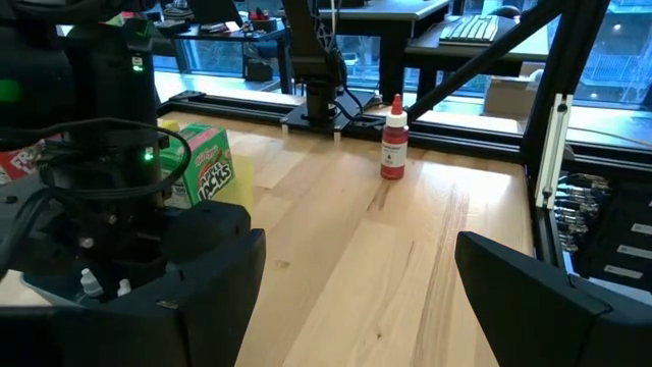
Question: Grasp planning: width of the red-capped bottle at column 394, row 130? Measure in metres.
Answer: 0.035 metres

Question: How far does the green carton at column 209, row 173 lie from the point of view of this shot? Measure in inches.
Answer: 13.5 inches

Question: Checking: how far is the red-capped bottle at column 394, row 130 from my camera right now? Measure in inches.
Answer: 17.5 inches

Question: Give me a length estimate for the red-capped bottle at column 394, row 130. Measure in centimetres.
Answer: 11.7 centimetres

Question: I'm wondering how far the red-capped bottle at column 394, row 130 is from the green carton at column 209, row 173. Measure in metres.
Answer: 0.243 metres

